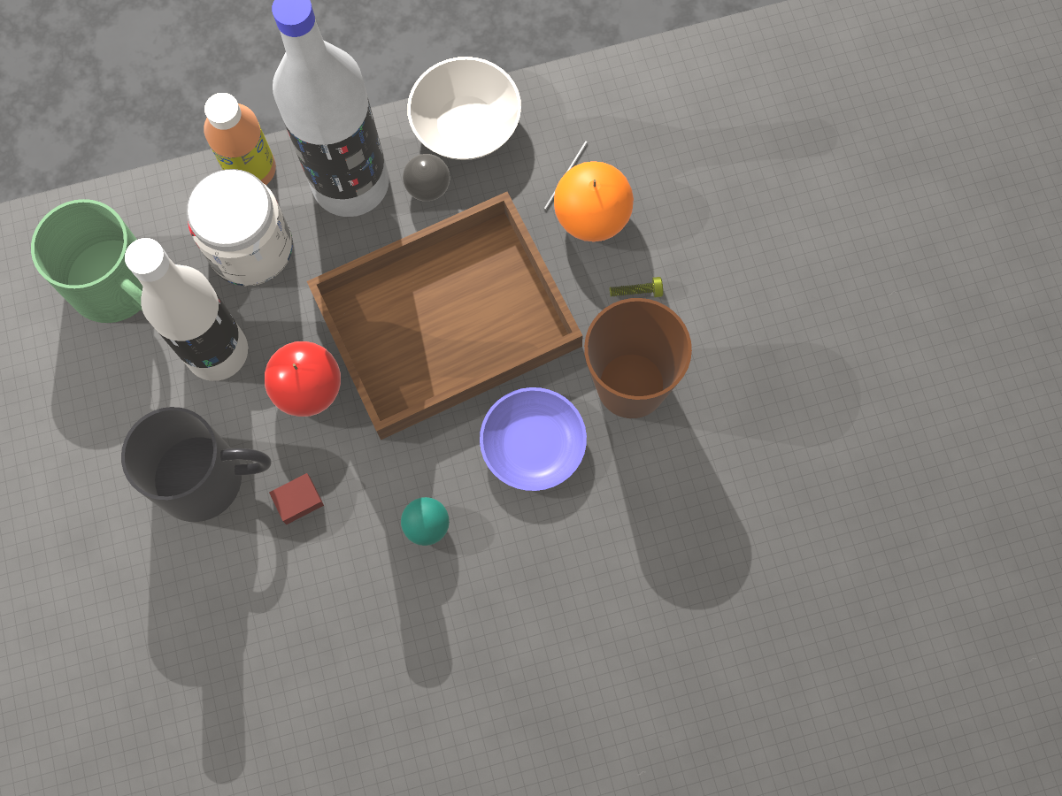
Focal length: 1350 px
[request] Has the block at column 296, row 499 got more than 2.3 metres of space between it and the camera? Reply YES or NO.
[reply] NO.
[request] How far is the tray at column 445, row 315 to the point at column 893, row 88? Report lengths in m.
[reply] Looks like 0.50 metres.
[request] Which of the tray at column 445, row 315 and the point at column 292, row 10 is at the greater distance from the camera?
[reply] I think the tray at column 445, row 315.
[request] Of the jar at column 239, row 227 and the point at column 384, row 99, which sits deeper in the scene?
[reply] The point at column 384, row 99 is the farther one.
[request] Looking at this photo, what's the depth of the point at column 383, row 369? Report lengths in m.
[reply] Depth: 1.26 metres.
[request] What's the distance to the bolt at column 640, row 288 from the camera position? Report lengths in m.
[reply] The depth is 1.27 metres.
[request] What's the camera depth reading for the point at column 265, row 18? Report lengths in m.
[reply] That's 2.40 metres.
